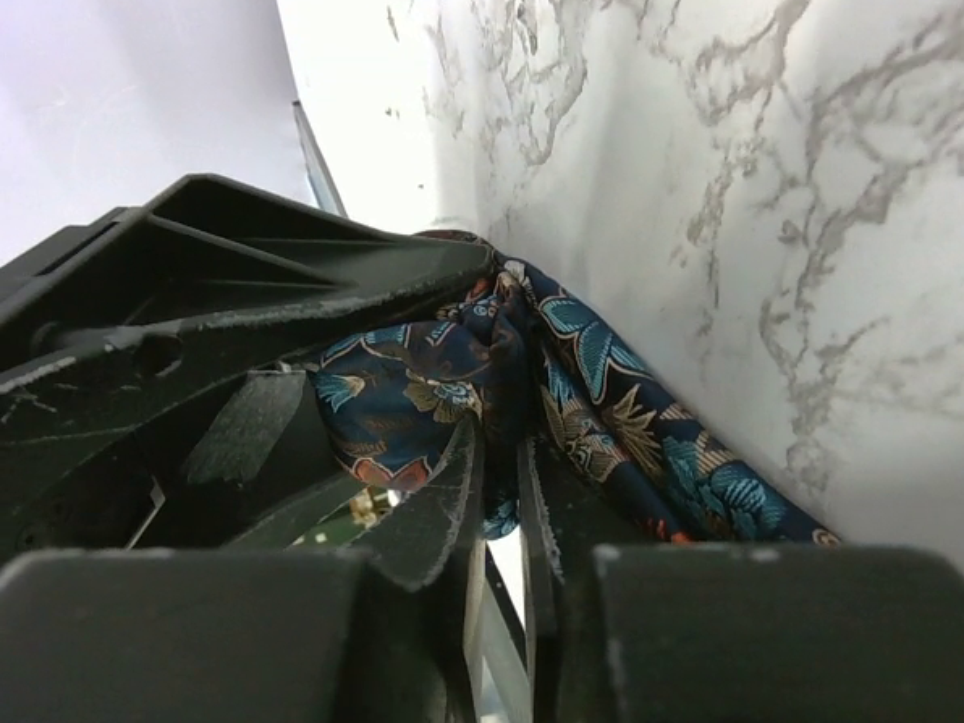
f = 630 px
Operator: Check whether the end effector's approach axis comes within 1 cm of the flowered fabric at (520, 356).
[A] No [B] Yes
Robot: A
